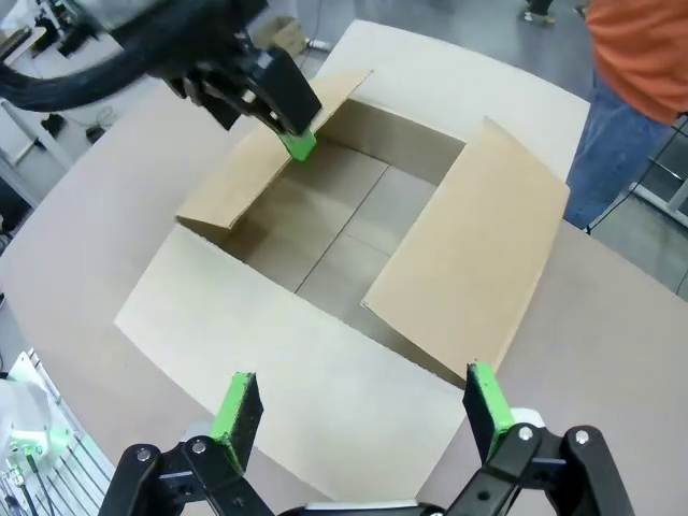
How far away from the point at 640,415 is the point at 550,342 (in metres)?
0.132

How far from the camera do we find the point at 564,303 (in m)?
0.369

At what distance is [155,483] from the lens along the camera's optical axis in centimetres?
8.2

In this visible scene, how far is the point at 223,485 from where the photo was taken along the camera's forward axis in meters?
0.078

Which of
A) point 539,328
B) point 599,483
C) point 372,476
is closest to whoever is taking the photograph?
point 599,483

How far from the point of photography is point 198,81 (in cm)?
20.7

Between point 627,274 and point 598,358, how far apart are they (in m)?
0.108

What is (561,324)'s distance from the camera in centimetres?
36.0

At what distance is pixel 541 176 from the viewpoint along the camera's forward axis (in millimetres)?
310

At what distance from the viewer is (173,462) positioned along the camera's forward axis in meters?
0.089

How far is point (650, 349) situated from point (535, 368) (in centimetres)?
14.2

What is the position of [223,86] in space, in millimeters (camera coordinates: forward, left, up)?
(198, 65, 103)

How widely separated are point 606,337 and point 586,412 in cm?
8.3

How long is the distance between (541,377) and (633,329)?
0.408 ft

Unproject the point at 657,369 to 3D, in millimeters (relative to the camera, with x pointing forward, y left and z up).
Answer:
(308, -339, -105)

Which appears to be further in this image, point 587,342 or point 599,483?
point 587,342

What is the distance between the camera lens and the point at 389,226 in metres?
0.434

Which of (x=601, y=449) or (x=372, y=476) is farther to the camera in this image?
(x=372, y=476)

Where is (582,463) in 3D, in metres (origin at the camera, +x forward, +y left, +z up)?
(0.074, -0.059, -0.047)

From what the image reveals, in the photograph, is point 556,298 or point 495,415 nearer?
point 495,415

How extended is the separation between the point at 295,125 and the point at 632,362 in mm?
392

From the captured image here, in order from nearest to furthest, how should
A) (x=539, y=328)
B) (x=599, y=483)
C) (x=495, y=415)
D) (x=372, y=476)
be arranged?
(x=599, y=483)
(x=495, y=415)
(x=372, y=476)
(x=539, y=328)

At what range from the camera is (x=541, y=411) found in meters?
0.327
